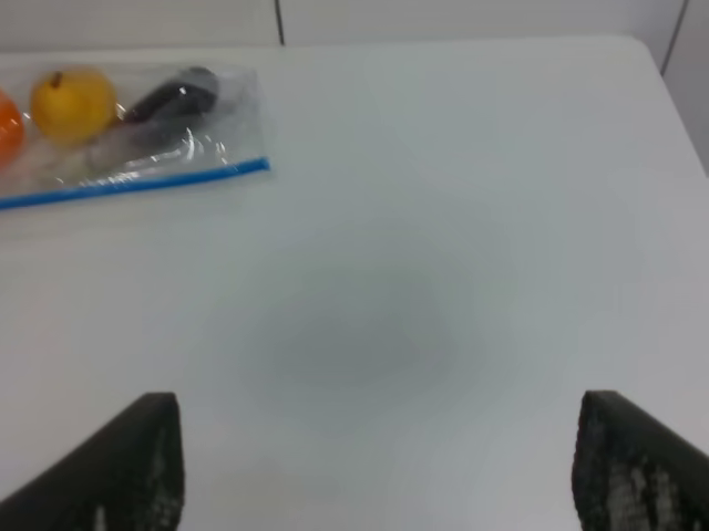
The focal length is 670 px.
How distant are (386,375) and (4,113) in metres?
0.369

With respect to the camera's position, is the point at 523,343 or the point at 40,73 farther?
the point at 40,73

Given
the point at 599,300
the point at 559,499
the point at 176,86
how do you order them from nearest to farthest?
the point at 559,499 < the point at 599,300 < the point at 176,86

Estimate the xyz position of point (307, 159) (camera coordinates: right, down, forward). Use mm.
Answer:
(-42, -90, 564)

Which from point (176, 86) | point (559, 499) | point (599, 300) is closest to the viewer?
point (559, 499)

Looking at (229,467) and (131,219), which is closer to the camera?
(229,467)

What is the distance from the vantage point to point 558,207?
20.33 inches

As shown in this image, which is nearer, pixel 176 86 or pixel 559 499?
pixel 559 499

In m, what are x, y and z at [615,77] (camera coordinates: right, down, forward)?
(0.239, -0.175, 0.630)

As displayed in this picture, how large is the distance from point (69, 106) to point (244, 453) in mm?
321

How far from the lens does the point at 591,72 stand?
2.094ft

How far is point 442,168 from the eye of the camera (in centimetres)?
55.1

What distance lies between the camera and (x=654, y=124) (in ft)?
1.915

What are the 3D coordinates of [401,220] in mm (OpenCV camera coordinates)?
(34, -35, 512)

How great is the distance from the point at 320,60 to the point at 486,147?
0.202 m

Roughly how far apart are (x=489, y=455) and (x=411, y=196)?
22.3 centimetres

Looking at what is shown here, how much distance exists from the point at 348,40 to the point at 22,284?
0.387 m

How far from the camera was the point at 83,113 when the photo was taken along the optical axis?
0.544 metres

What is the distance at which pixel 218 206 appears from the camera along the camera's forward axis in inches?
20.83

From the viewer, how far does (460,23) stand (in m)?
0.669

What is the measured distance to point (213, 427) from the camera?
15.70 inches

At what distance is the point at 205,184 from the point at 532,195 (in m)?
0.259

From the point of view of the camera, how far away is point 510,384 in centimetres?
41.1
